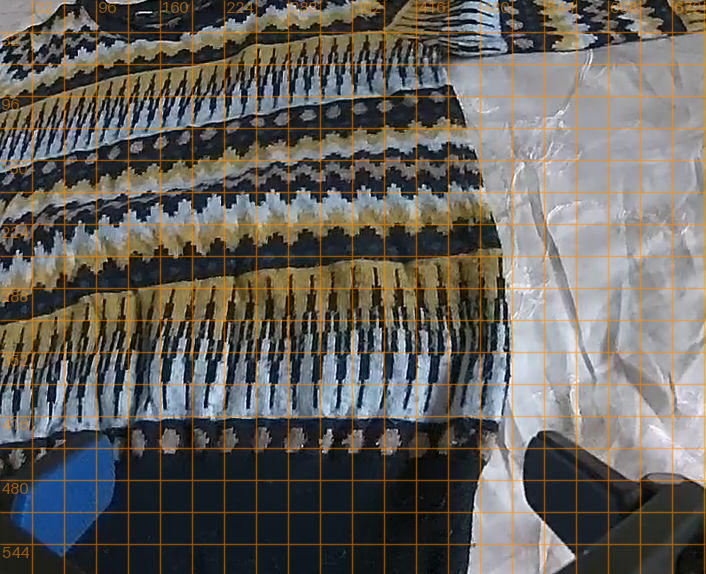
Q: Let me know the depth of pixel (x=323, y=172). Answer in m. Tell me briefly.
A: About 0.38m from the camera.
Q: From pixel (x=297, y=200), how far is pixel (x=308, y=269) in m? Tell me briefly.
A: Just about 0.04m.
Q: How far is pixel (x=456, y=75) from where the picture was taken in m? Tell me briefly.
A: 0.44m.
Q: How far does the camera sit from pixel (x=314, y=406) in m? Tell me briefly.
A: It's 0.30m away.
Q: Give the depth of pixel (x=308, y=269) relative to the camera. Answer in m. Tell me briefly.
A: Close to 0.35m.
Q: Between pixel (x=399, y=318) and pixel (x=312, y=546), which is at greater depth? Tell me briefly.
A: Pixel (x=399, y=318), by depth.
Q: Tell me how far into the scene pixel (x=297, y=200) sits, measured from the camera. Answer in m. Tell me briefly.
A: It's roughly 0.36m from the lens.
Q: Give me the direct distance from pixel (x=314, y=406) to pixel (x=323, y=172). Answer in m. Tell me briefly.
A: About 0.14m.
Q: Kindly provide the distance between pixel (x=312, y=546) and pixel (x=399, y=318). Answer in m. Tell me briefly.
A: Close to 0.12m.
